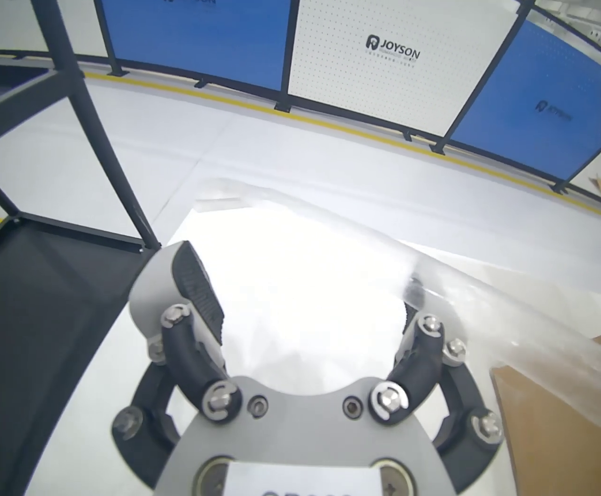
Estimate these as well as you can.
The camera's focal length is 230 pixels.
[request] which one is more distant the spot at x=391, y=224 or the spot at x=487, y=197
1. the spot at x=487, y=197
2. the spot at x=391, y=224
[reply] 1
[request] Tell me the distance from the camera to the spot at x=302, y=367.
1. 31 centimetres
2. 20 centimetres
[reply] 2
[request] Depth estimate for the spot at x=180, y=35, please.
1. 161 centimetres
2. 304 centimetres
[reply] 1
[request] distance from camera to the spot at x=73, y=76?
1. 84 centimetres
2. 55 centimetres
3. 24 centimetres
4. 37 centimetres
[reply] 3
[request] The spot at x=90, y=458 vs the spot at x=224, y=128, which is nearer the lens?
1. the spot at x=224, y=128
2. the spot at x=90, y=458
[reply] 2
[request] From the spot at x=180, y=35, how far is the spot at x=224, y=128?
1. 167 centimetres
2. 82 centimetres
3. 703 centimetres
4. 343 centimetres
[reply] 2
